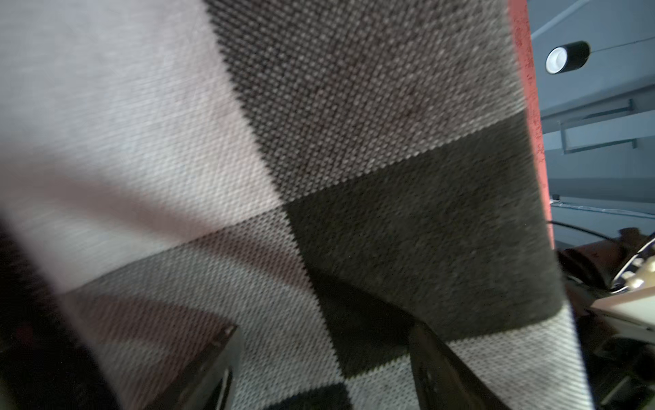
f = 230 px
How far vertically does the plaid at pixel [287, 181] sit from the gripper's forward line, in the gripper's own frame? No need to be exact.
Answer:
6 centimeters up
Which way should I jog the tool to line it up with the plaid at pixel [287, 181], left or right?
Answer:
left
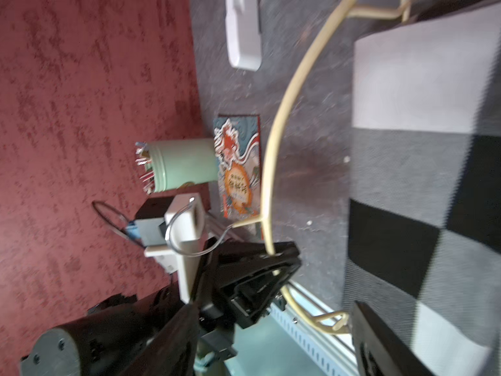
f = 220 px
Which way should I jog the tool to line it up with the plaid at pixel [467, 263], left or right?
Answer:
right
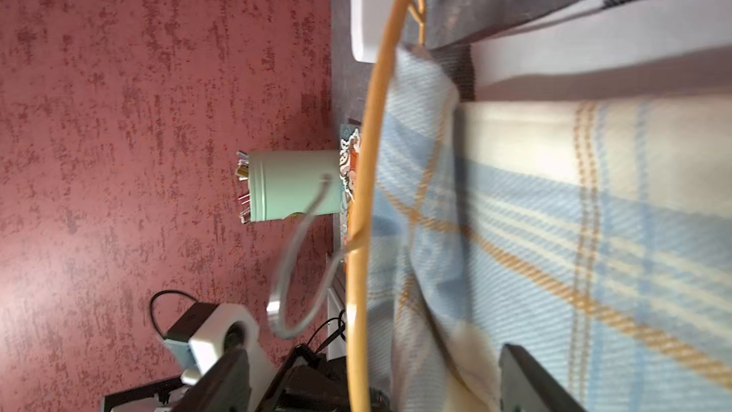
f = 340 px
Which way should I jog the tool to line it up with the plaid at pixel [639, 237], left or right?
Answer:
right
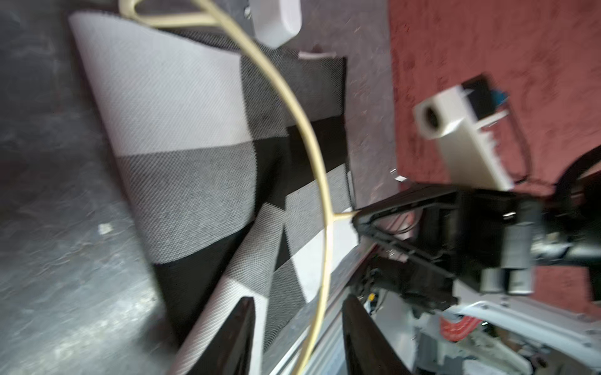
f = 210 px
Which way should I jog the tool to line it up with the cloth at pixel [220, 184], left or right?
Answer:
left
